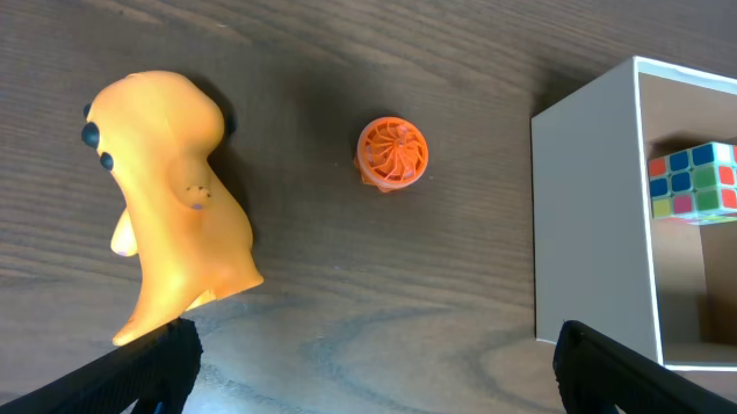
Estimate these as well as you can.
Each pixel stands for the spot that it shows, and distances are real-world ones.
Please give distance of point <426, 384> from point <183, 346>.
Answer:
around 0.21 metres
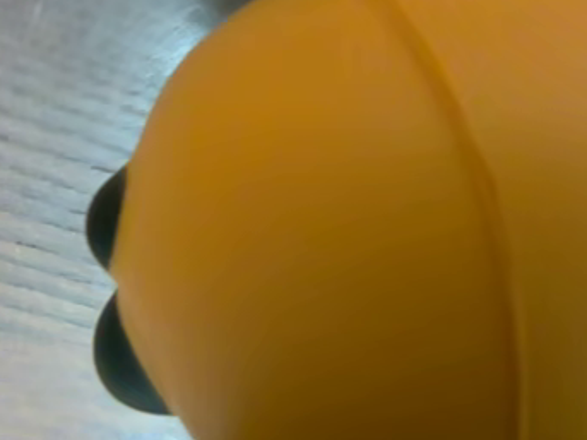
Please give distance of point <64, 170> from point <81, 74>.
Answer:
around 0.02 metres
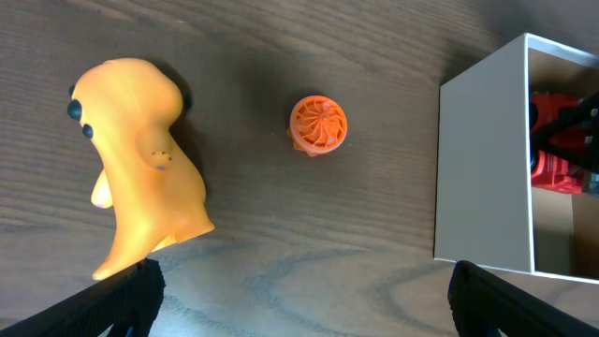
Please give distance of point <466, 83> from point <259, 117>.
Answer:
around 0.20 metres
